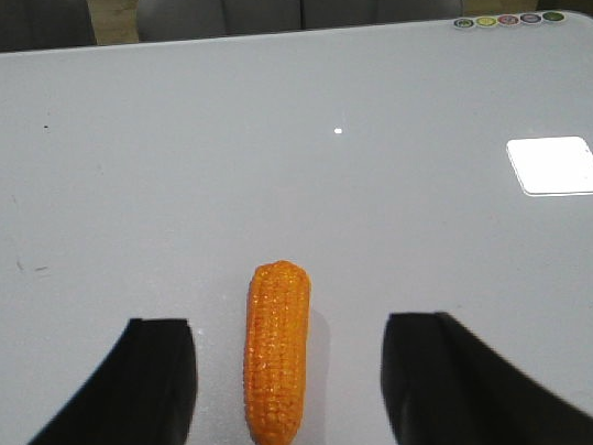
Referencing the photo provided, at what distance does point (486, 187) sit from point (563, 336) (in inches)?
6.21

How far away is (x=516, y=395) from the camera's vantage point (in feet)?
0.277

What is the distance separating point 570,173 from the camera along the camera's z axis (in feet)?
1.693

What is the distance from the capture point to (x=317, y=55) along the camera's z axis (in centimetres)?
69.2

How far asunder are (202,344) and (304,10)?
633 mm

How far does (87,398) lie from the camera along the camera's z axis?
0.284 ft

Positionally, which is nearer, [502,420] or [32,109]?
[502,420]

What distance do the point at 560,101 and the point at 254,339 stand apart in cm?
43.8

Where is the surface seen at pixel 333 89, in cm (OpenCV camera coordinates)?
(4.4, -15.6, 63.7)

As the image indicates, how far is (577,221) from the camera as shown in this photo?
475 mm

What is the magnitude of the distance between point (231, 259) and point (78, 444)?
1.280ft

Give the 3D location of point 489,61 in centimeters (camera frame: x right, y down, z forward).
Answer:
(23.0, -19.3, 65.8)

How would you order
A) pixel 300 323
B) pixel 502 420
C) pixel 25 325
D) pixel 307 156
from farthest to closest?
pixel 307 156, pixel 25 325, pixel 300 323, pixel 502 420

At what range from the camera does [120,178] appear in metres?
0.547

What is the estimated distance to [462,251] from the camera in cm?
45.8

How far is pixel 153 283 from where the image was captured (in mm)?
452

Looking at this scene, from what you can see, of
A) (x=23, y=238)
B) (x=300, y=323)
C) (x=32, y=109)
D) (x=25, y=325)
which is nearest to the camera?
(x=300, y=323)

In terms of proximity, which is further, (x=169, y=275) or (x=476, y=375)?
(x=169, y=275)

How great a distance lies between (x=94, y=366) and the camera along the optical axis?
0.402 meters

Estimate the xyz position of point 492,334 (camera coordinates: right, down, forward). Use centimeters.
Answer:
(14.2, 8.1, 40.4)

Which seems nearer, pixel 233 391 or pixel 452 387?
pixel 452 387

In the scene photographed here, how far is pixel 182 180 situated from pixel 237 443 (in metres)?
0.271

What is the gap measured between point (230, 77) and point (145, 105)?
0.360 ft
